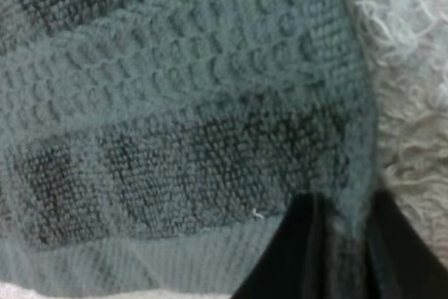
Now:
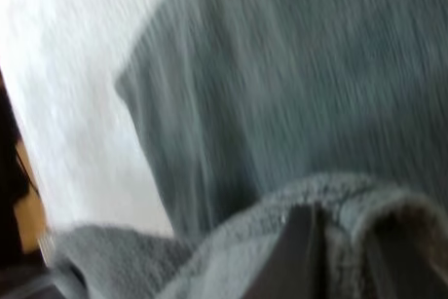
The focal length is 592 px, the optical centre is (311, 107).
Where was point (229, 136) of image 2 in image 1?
out of view
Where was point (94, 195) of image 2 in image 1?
out of view
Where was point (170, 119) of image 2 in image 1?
out of view
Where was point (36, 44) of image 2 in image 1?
out of view
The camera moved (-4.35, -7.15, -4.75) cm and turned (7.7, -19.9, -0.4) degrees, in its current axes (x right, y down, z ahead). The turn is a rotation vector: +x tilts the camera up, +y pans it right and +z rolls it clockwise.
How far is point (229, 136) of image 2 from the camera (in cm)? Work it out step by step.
Same point in image 1: out of view, so can't triangulate
Depth: about 28.7 cm
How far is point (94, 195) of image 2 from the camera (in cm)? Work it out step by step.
Same point in image 1: out of view, so can't triangulate
Depth: about 48.8 cm
